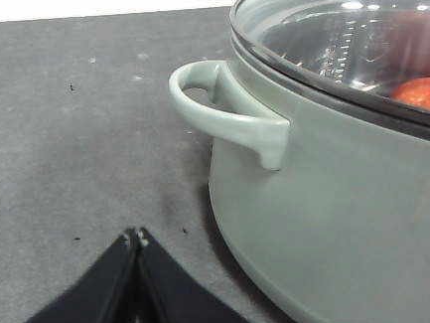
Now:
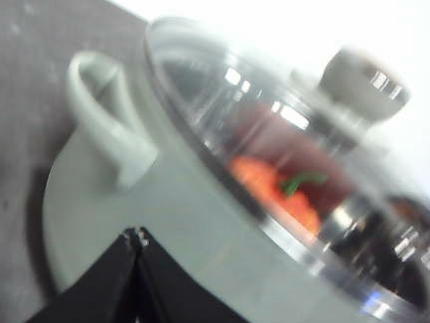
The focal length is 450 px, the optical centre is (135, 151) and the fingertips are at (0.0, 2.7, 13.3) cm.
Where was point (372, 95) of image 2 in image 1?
out of view
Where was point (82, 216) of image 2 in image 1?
[251, 214]
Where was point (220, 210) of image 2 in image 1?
[403, 145]
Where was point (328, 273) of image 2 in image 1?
out of view
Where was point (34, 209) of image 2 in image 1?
[212, 226]
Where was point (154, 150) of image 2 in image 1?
[284, 121]
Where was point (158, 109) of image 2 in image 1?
[270, 82]
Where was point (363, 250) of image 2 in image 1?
out of view
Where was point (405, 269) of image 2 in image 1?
out of view
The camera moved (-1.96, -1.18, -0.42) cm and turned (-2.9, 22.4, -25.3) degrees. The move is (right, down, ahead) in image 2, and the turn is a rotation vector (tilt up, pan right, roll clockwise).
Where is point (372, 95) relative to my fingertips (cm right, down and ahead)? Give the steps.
In image 1: out of view, so can't triangulate
Depth by eye ≈ 23.8 cm
Right of the camera = (x - centre x) · depth / focal length = (372 - 135) · 23.8 / 450 = 12.5 cm
Down from the camera = (y - centre y) · depth / focal length = (95 - 151) · 23.8 / 450 = -3.0 cm
From the fingertips = (right, down, depth) - fingertips = (12.5, -3.0, 23.8) - (0.0, 2.7, 13.3) = (12.5, -5.7, 10.5) cm
Would the fingertips close on that exact spot? no
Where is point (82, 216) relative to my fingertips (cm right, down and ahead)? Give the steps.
In image 1: (251, 214)
Lens distortion: small
Corrected for the turn = (251, 214) rotated by (2.9, -22.4, 25.3) degrees = (45, 195)
Disparity in x = 45 - 82 = -37 px
Pixels from centre = 45 - 135 = -90 px
Depth = (focal length · move right - pixels from centre · move ahead) / disparity = (450 · (-1.96) - (-90) · (-0.42)) / (-37) = (-882 - 37.8) / (-37) = -919.8 / (-37) = 24.9 cm
Right of the camera = (x - centre x) · depth / focal length = (82 - 135) · 24.9 / 450 = -2.9 cm
Down from the camera = (y - centre y) · depth / focal length = (216 - 151) · 24.9 / 450 = 3.6 cm
From the fingertips = (right, down, depth) - fingertips = (-2.9, 3.6, 24.9) - (0.0, 2.7, 13.3) = (-2.9, 0.9, 11.6) cm
Would the fingertips close on that exact spot? no
